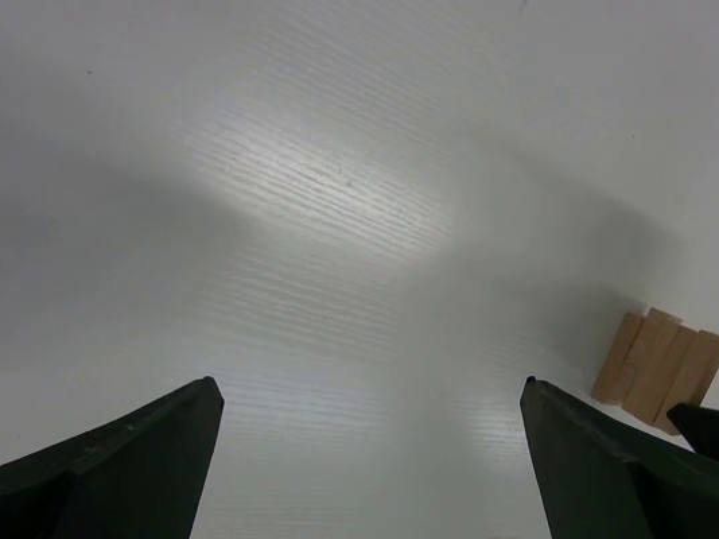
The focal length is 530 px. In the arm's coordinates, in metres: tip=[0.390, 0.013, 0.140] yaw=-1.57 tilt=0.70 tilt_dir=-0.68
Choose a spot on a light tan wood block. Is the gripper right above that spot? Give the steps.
Light tan wood block: pixel (657, 324)
Where the gripper would land: (250, 282)
Offset right in the image ≈ 0.289 m
Offset up in the image ≈ -0.065 m
Image right, in the arm's axes = (cos(yaw), sin(yaw)) = (cos(-1.57), sin(-1.57)) = (0.001, -1.000)
Image up, in the arm's axes = (-sin(yaw), cos(yaw)) = (1.000, 0.001)
Move = offset right · image right + offset up · image up = 0.289 · (0.001, -1.000) + (-0.065) · (1.000, 0.001) = (-0.065, -0.289) m
Goal = tip + move = (0.390, 0.013) + (-0.065, -0.289) = (0.325, -0.276) m
Length of the move = √((-0.065)² + (-0.289)²) = 0.296 m
Lined up (within 0.02 m)? 0.296 ≥ 0.02, so no
